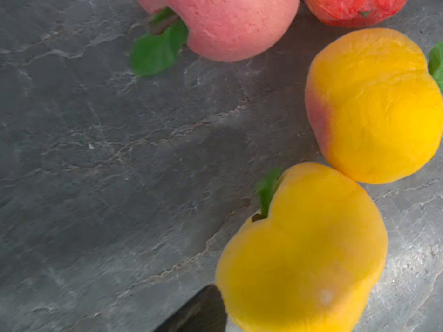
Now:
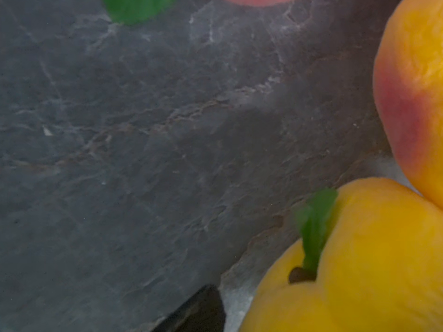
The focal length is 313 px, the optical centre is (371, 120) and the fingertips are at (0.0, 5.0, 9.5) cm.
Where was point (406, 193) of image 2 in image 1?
[324, 167]
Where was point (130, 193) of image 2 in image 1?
[144, 185]
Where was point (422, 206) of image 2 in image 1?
[332, 171]
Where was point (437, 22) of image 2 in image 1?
[330, 66]
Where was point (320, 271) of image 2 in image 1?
[270, 210]
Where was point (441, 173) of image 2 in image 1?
[339, 149]
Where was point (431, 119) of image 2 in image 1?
[330, 118]
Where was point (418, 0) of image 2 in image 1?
[322, 55]
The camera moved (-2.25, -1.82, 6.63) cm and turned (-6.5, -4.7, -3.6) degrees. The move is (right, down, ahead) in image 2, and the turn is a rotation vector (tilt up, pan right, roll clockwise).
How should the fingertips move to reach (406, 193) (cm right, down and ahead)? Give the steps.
In image 1: (324, 167)
Lens distortion: small
Without the rotation = (324, 167) rotated by (6.5, 4.7, 3.6) degrees = (349, 129)
Shift in y = 129 - 193 = -64 px
Pixels from centre = 129 - 120 = 9 px
Depth = (focal length * move down - pixels from centre * move ahead) / shift = (313 * (-1.82) - 9 * 6.63) / (-64) = (-569.66 - 59.67) / (-64) = -629.33 / (-64) = 9.8 cm
Right of the camera: about 1.1 cm
Down from the camera: about 2.1 cm
Offset = (right, down, depth) - fingertips = (1.1, 2.1, 9.8) - (0.0, 5.0, 9.5) = (1.1, -2.9, 0.3) cm
Would the fingertips close on that exact spot? no
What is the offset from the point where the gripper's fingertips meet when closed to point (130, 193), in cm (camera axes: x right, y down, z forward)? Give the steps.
In image 1: (144, 185)
Lens distortion: small
Without the rotation = (144, 185) rotated by (6.5, 4.7, 3.6) degrees = (182, 134)
Shift in y = 134 - 193 = -59 px
Pixels from centre = 134 - 120 = 14 px
Depth = (focal length * move down - pixels from centre * move ahead) / shift = (313 * (-1.82) - 14 * 6.63) / (-59) = (-569.66 - 92.82) / (-59) = -662.48 / (-59) = 11.2 cm
Right of the camera: about -8.6 cm
Down from the camera: about 2.4 cm
Offset = (right, down, depth) - fingertips = (-8.6, 2.4, 11.2) - (0.0, 5.0, 9.5) = (-8.6, -2.6, 1.7) cm
Would the fingertips close on that exact spot? no
